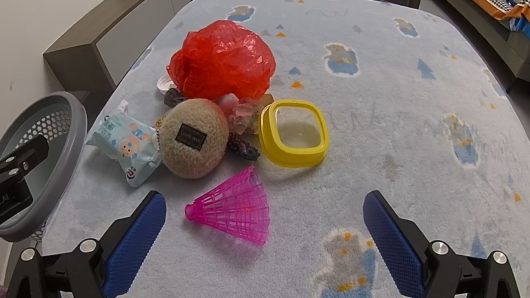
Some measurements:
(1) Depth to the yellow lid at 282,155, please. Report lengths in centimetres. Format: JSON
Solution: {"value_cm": 22.0}
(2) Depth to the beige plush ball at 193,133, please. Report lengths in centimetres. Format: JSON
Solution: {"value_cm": 20.9}
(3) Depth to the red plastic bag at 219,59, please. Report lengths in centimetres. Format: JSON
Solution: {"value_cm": 21.4}
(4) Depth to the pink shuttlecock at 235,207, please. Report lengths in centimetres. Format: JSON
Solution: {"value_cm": 20.3}
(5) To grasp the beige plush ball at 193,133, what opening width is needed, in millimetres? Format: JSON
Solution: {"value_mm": 64}
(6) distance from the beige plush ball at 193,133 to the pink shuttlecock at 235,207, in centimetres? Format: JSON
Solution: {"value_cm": 7.3}
